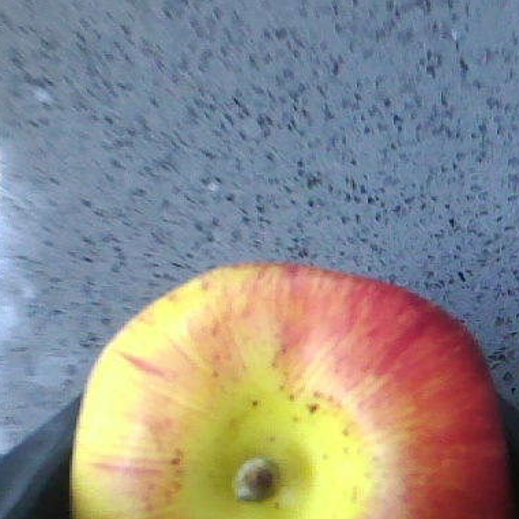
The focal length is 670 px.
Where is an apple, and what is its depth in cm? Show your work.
Pixel: (290, 454)
Edge pixels: (76, 440), (504, 440)
Size in pixels = 504 - 76 = 428 px
True size ≈ 6.0 cm
Depth = focal length · true size / size in pixels = 670 · 6.0 / 428 = 9.4 cm
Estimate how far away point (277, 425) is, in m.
0.094
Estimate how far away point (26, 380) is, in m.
0.212
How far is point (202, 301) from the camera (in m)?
0.100
